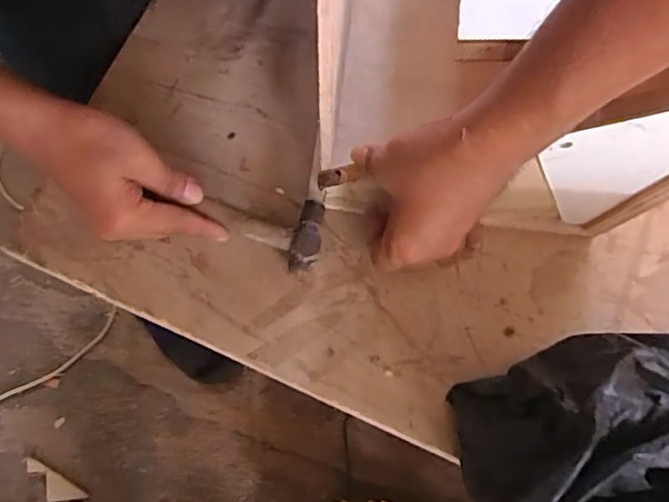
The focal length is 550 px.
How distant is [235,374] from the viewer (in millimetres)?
1167

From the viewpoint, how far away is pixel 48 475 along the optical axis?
989 millimetres

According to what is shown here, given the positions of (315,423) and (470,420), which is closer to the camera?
(470,420)

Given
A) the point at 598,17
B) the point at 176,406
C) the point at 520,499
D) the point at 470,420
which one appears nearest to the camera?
the point at 598,17

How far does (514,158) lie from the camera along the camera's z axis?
1.119 ft

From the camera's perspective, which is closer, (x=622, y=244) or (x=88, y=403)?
(x=622, y=244)

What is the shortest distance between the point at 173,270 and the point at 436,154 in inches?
8.99

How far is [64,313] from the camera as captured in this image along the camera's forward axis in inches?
45.47

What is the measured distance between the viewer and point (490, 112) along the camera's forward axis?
32.4 cm

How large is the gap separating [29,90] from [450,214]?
281 mm

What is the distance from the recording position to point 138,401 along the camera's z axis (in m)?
1.106

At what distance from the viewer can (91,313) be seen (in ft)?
3.793

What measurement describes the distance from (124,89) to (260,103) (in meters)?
0.126

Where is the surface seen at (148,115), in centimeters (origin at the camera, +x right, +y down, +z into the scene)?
(-17.0, -12.1, 50.5)

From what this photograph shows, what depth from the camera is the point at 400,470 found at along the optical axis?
109.2 cm

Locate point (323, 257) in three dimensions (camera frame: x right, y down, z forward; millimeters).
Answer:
(-11, 7, 471)

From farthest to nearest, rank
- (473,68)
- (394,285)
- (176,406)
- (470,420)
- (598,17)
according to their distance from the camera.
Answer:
(176,406) → (473,68) → (394,285) → (470,420) → (598,17)

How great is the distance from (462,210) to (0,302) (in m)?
1.180

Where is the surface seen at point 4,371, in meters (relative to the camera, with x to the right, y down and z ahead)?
(-0.721, 0.259, 1.097)

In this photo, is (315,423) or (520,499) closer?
(520,499)

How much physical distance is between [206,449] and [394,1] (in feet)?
2.931

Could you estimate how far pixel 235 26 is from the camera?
0.549m

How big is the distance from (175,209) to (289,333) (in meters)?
0.133
